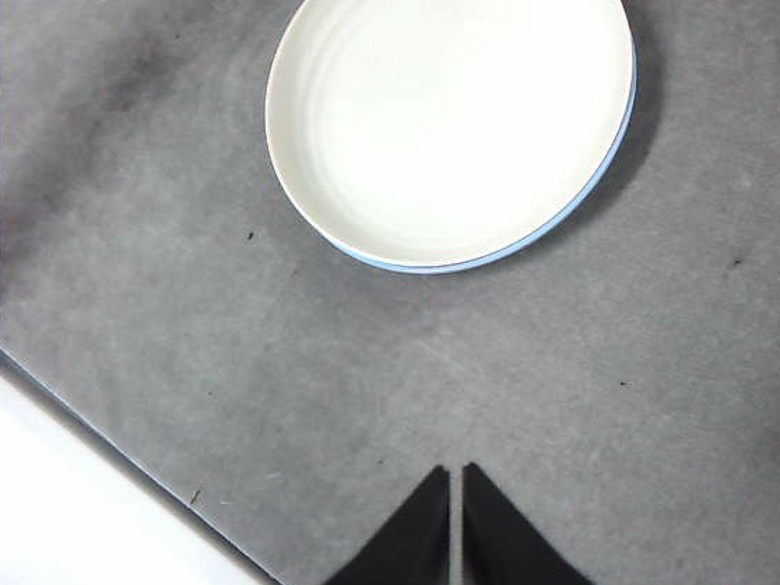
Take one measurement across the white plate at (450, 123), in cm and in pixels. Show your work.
True size ≈ 19.8 cm
Opposite edges: (266, 137), (622, 137)
Size in pixels = 622 - 266 = 356 px
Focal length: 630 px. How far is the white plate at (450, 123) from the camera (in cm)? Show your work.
Distance from the camera = focal length · true size / size in pixels = 630 · 19.8 / 356 = 35.0 cm
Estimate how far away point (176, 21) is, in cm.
45.8
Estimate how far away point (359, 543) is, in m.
0.323
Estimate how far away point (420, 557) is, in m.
0.086
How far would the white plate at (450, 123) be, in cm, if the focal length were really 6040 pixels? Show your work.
Distance from the camera = focal length · true size / size in pixels = 6040 · 19.8 / 356 = 335.9 cm
